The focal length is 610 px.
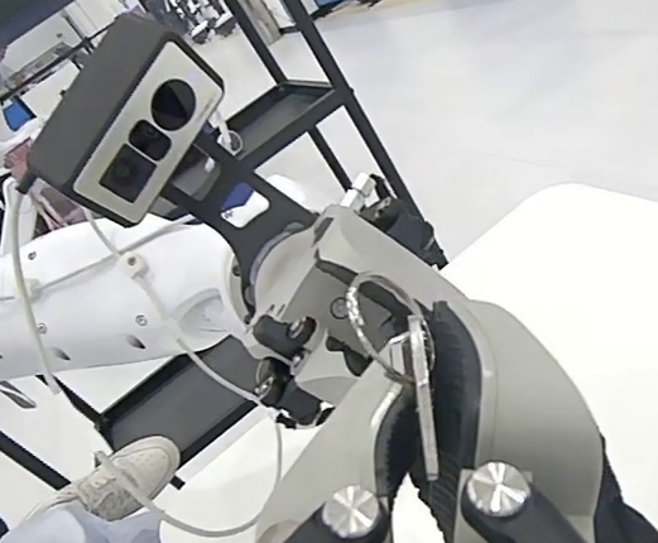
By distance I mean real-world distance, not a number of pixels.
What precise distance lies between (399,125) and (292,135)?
2446mm

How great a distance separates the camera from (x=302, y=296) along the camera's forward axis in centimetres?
23.3

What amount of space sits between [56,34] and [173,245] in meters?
5.490

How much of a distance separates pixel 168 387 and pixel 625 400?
106.4 cm

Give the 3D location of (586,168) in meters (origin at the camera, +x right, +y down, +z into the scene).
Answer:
(0.856, -0.359, 1.992)

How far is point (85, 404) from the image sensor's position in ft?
4.376

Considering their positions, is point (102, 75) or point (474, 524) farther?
point (102, 75)

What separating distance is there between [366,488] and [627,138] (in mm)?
2216

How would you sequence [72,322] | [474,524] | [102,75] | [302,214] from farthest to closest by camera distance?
[72,322] → [302,214] → [102,75] → [474,524]

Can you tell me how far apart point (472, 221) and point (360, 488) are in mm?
2134

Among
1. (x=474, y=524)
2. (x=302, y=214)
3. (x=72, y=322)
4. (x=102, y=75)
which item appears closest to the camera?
(x=474, y=524)

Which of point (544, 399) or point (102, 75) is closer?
point (544, 399)

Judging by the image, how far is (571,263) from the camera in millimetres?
593

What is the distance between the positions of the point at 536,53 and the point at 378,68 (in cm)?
166.2

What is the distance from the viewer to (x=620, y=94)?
2305 millimetres

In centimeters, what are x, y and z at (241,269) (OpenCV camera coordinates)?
(-4.4, 0.0, 30.7)

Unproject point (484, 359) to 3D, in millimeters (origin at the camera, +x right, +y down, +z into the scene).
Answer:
(25, 15, 99)

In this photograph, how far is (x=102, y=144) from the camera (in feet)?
0.732

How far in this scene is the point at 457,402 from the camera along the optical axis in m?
0.103

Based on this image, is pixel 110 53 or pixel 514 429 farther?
pixel 110 53

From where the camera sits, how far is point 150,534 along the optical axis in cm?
69.7

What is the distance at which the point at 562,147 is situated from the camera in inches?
86.66

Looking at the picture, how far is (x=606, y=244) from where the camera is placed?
1.913ft
